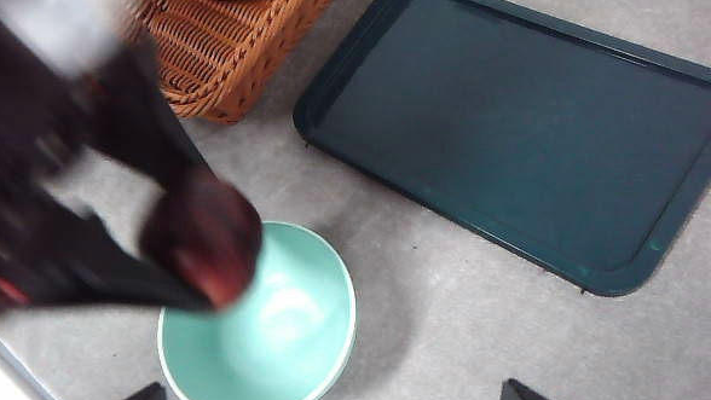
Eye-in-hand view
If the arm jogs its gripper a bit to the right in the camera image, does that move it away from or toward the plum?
Away from

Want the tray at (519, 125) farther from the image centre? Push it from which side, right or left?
Left

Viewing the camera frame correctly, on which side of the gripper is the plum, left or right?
Left

